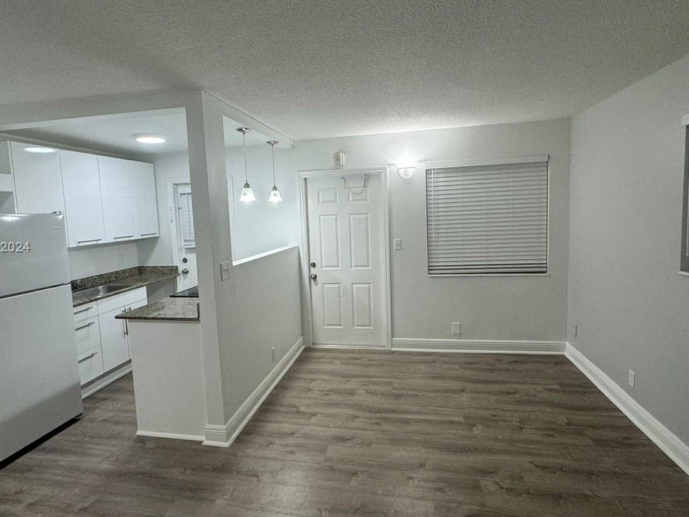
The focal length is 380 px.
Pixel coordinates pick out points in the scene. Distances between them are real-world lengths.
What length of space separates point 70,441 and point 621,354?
4281 millimetres

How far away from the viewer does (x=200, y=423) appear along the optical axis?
2835 millimetres

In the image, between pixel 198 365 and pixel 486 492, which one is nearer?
pixel 486 492

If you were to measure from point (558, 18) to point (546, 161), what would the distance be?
97.7 inches

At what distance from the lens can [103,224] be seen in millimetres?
3926

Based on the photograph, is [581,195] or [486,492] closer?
[486,492]

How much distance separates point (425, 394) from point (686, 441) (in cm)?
170

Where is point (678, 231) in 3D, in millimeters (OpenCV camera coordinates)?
(2049, -171, 2438)

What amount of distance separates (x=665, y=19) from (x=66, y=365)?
4.37 meters

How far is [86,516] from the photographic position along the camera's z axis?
2.10m

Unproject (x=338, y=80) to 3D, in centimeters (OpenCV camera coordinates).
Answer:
(-4, -113, 240)

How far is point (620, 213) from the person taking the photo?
121 inches

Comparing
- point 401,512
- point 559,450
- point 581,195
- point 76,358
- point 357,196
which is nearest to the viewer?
point 401,512

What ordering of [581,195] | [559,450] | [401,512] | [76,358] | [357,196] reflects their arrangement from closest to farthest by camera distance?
1. [401,512]
2. [559,450]
3. [76,358]
4. [581,195]
5. [357,196]

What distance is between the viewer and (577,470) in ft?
7.92

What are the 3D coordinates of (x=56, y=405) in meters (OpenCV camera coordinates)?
(-2.25, 1.14, 2.93)

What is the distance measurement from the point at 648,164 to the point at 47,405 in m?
4.69

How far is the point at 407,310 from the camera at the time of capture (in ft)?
14.5

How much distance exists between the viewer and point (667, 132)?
2498 mm

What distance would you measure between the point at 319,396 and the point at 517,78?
2.92 meters

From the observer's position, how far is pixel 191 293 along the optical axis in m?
3.77

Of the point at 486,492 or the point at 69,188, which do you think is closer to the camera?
the point at 486,492

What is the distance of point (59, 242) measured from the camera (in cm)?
296
